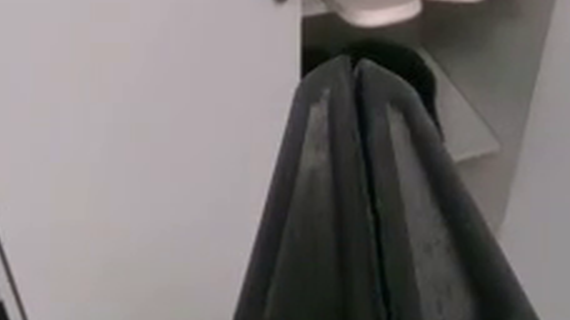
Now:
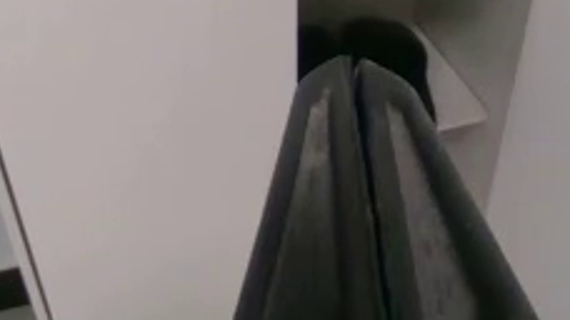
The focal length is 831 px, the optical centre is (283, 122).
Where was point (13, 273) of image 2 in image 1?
out of view
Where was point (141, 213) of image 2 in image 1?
[136, 257]
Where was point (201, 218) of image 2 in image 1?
[199, 260]
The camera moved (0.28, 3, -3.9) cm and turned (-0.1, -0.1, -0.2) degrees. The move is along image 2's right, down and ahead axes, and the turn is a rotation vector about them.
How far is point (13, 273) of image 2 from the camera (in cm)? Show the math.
Match in image 1: out of view, so can't triangulate
Depth ~ 109.0 cm
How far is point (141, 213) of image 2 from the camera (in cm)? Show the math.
Match in image 1: (136, 257)
Lens distortion: small
Corrected for the turn = (136, 257) rotated by (0.1, 0.1, 0.2) degrees = (137, 255)
Disparity in y = 255 - 213 = 42 px
Pixels from centre = 255 - 122 = 133 px
Depth = (focal length * move down - pixels from centre * move ahead) / disparity = (831 * 3 - 133 * (-3.9)) / 42 = (2493 - (-518.7)) / 42 = 3011.7 / 42 = 71.7 cm
